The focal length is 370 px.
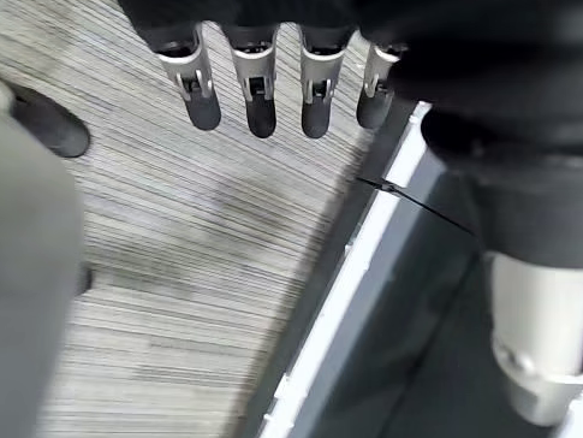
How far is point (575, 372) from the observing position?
0.217ft

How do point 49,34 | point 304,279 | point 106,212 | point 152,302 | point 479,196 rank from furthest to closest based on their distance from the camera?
point 304,279 → point 152,302 → point 106,212 → point 49,34 → point 479,196

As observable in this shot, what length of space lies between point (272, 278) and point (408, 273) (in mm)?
275

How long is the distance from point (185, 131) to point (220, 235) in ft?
0.64

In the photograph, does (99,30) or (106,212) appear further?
(106,212)

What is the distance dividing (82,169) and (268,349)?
519mm

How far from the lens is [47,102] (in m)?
0.52

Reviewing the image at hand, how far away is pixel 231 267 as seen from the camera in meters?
0.74

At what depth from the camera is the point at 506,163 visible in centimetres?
5.3

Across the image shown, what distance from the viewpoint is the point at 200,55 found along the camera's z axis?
14.2 cm

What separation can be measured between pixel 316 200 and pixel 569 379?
0.70m

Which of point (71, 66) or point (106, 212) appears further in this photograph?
point (106, 212)

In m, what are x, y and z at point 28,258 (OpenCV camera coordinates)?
(-0.102, 0.015, 0.154)

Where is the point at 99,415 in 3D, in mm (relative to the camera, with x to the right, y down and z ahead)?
(-361, 371, 742)

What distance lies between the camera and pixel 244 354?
82.4 cm

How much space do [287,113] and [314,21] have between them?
1.980 ft

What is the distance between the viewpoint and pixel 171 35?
118 millimetres

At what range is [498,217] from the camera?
0.06 m

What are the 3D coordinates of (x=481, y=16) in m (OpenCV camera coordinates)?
(0.024, -0.026, 0.046)

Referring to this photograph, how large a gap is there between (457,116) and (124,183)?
629 millimetres

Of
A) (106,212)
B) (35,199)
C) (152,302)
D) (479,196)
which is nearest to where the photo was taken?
(479,196)

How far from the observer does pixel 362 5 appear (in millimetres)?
60

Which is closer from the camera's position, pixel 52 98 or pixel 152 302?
pixel 52 98
